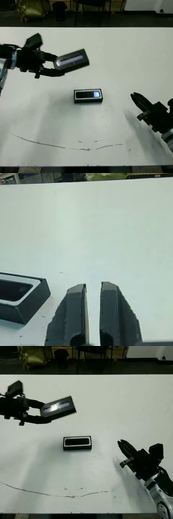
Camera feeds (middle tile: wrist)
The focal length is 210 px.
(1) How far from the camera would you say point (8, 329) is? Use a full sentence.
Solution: Point (8, 329) appears at a camera distance of 7.7 in.
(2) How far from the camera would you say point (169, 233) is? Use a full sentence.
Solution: Point (169, 233) appears at a camera distance of 12.8 in.
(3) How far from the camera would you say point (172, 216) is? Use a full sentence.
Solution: Point (172, 216) appears at a camera distance of 15.0 in.
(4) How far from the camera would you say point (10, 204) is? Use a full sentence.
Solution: Point (10, 204) appears at a camera distance of 24.1 in.
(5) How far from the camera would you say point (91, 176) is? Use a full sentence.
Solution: Point (91, 176) appears at a camera distance of 99.5 in.
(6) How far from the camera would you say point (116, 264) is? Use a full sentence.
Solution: Point (116, 264) appears at a camera distance of 10.6 in.
